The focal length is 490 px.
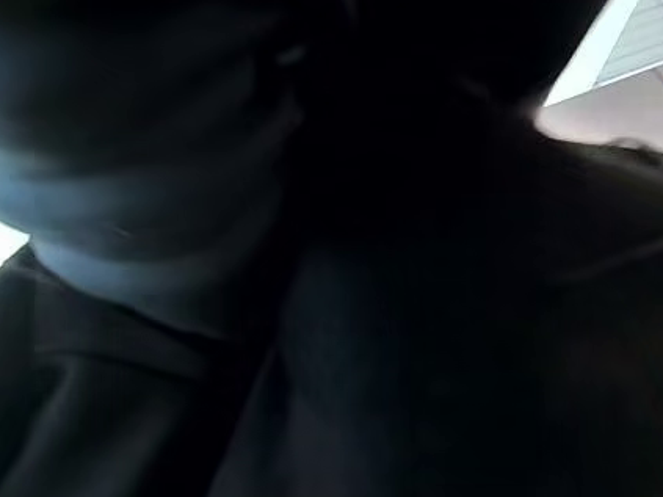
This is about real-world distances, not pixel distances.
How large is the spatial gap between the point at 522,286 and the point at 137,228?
0.061 metres

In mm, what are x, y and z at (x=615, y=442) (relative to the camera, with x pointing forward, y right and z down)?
(84, 49, 34)

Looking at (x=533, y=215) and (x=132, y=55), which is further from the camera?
(x=533, y=215)

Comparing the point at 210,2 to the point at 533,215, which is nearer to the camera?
the point at 210,2

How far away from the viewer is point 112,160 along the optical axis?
6.9cm

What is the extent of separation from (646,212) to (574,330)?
0.076ft

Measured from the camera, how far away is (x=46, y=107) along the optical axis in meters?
0.063

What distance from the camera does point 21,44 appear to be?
0.058 meters

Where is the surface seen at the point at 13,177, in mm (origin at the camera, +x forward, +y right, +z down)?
(72, -46, -10)

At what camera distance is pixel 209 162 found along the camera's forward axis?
0.075 meters

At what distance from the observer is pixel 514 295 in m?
0.080

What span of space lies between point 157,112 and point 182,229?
0.058 ft

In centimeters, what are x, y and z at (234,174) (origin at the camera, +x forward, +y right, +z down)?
(7.8, -1.5, -1.1)

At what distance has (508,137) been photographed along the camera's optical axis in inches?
3.70

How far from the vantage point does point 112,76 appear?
0.205ft

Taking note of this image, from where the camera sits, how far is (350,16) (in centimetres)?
7.7

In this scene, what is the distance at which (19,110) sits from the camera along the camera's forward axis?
63 millimetres

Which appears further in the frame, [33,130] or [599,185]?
[599,185]

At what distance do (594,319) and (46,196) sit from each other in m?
0.086

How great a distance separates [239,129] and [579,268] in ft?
0.189
